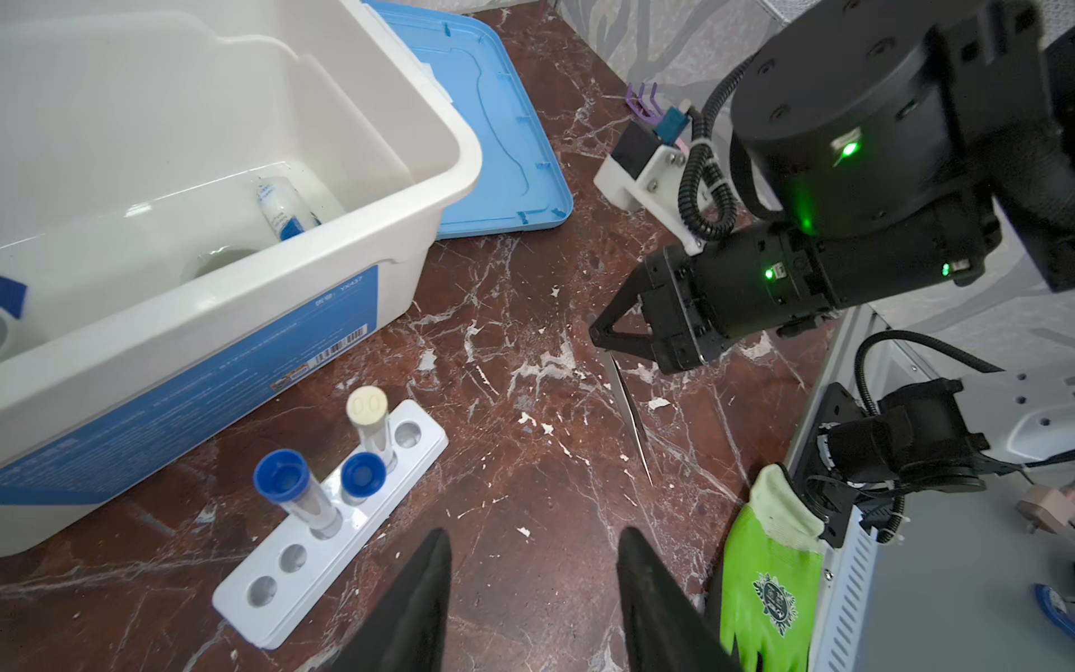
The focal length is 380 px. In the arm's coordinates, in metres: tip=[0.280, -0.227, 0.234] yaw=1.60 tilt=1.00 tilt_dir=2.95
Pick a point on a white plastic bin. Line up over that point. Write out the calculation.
White plastic bin: at (162, 101)
Spot straight below the gripper: (434, 556)
Error right in the picture ≈ -0.228 m
Error up in the picture ≈ 0.265 m
Picture right, in the arm's axes = (cos(yaw), sin(yaw)) = (cos(1.60), sin(1.60)) = (-0.029, 1.000)
Picture up, in the arm's axes = (-sin(yaw), cos(yaw)) = (-1.000, -0.029)
Move = error right * picture right + error up * picture up = -0.228 * (-0.029, 1.000) + 0.265 * (-1.000, -0.029) = (-0.258, -0.236) m
New position = tip + move = (0.280, -0.227) + (-0.258, -0.236) = (0.022, -0.463) m
Length of the move = sqrt((-0.258)^2 + (-0.236)^2) = 0.350 m
Lined up to begin with (within 0.02 m)? 0.350 >= 0.02, so no
